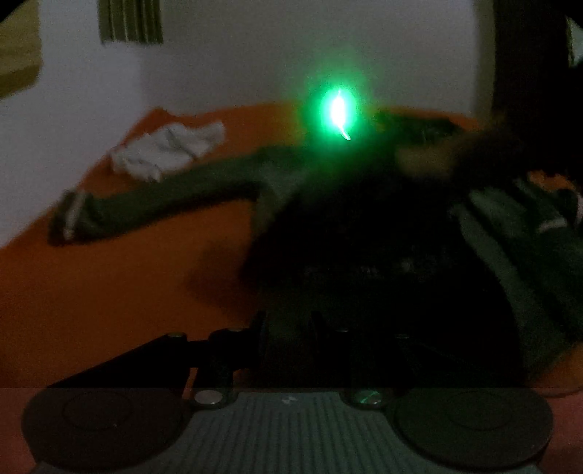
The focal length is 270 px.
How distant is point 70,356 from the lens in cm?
22.0

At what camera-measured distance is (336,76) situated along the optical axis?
1059mm

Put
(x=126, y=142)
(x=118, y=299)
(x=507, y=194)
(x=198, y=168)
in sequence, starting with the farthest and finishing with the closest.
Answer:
(x=126, y=142) → (x=198, y=168) → (x=507, y=194) → (x=118, y=299)

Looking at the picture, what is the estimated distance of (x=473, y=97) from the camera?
1.08 m

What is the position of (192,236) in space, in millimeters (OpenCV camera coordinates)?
(-141, -21, 376)

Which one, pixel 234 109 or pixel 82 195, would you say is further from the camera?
pixel 234 109

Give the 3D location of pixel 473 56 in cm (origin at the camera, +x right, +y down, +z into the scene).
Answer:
(99.2, -105.7, 92.2)

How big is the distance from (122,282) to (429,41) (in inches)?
60.37

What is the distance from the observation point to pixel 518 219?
31.5 centimetres

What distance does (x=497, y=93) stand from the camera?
3.332 feet

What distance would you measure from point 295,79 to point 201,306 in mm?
1161

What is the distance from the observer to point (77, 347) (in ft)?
0.76

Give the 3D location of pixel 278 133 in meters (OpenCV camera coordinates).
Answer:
(-0.033, -0.334, 0.722)

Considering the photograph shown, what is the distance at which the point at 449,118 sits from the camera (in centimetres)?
91.5

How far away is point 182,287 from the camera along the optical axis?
30.2 centimetres

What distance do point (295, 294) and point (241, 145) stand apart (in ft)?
1.74

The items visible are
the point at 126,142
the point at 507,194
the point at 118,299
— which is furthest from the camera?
the point at 126,142

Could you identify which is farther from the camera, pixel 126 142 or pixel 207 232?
pixel 126 142

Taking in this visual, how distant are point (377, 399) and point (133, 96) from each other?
124.5cm

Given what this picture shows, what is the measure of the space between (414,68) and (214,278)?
136.4 centimetres

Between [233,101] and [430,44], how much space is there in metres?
1.03

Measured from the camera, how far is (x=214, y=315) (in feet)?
0.89

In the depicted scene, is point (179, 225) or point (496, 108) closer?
point (179, 225)
